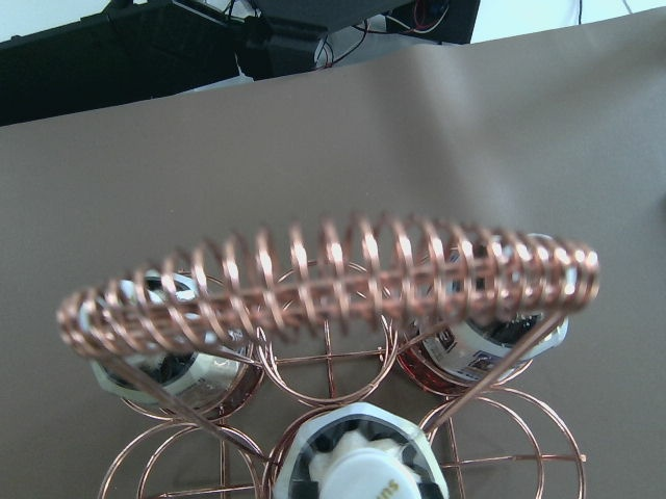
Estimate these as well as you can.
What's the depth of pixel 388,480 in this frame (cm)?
15.5 centimetres

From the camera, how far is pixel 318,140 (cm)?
45.9 centimetres

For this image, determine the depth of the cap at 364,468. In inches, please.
6.2 inches

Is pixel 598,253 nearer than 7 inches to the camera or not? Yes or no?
No

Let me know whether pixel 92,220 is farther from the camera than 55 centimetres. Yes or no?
No

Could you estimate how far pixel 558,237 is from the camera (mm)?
425 millimetres

